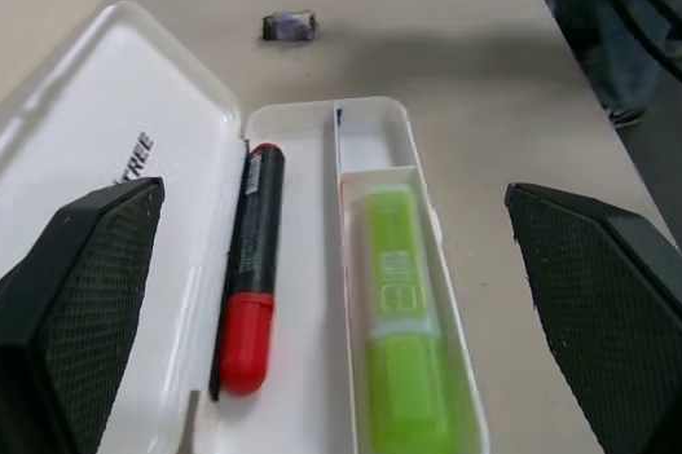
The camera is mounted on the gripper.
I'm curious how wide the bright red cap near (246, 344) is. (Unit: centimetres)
1.5 cm

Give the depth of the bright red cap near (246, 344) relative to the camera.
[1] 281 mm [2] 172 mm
[2]

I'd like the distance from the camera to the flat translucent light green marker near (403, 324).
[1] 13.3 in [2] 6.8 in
[2]

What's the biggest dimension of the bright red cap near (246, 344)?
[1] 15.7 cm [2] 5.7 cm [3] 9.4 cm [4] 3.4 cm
[4]

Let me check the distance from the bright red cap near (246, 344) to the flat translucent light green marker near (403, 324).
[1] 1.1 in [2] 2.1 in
[2]

